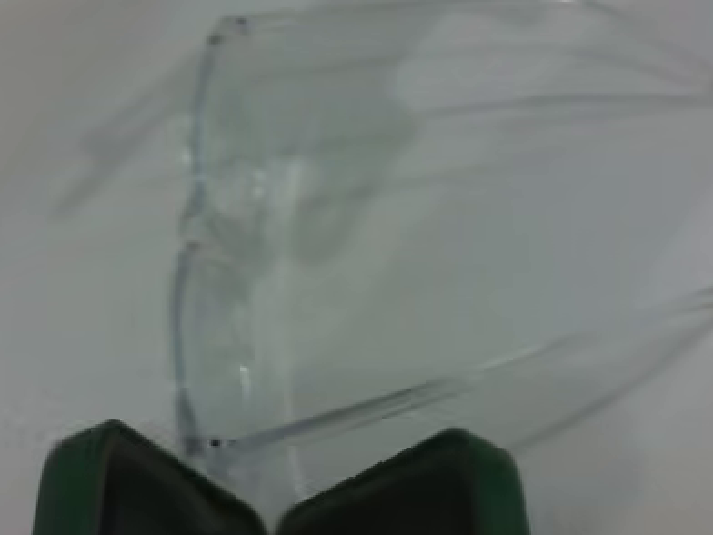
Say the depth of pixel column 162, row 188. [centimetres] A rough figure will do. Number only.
37
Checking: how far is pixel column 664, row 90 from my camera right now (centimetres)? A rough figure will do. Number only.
34
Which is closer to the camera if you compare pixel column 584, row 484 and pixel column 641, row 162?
pixel column 584, row 484
